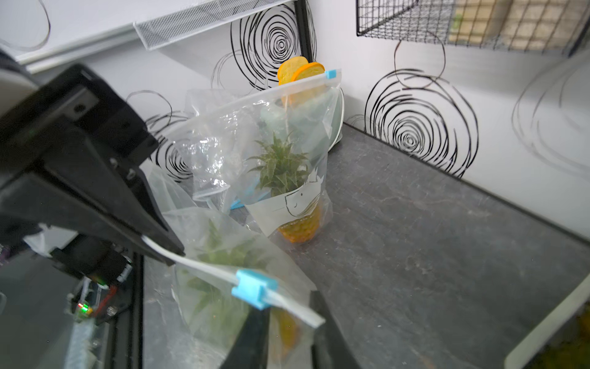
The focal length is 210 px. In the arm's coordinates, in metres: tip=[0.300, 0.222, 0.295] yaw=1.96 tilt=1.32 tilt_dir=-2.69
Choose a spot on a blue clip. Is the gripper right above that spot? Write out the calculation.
Blue clip: pixel (255, 291)
Going straight down, the gripper lands at: (290, 301)
Error right in the image: about -0.011 m
Error up in the image: about -0.002 m
Image right, in the arm's axes = (cos(yaw), sin(yaw)) = (cos(1.96), sin(1.96)) = (-0.379, 0.925)
Image up, in the arm's axes = (-sin(yaw), cos(yaw)) = (-0.925, -0.379)
Move = error right * image right + error up * image up = -0.011 * (-0.379, 0.925) + (-0.002) * (-0.925, -0.379) = (0.006, -0.009) m
Target = tip + move = (0.300, 0.222) + (0.006, -0.009) = (0.306, 0.213) m
Distance to move = sqrt(0.006^2 + (-0.009)^2) = 0.011 m
Lined up (within 0.02 m)? 0.011 < 0.02, so yes
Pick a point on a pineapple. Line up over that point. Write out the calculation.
Pineapple: pixel (283, 171)
Going straight down, the gripper lands at: (290, 301)
Error right in the image: about -0.033 m
Error up in the image: about 0.223 m
Image right, in the arm's axes = (cos(yaw), sin(yaw)) = (cos(1.96), sin(1.96)) = (-0.379, 0.925)
Image up, in the arm's axes = (-sin(yaw), cos(yaw)) = (-0.925, -0.379)
Move = error right * image right + error up * image up = -0.033 * (-0.379, 0.925) + 0.223 * (-0.925, -0.379) = (-0.194, -0.115) m
Target = tip + move = (0.300, 0.222) + (-0.194, -0.115) = (0.106, 0.107) m
Distance to move = sqrt((-0.194)^2 + (-0.115)^2) = 0.226 m
Lined up already (within 0.02 m)? 0.226 >= 0.02, so no
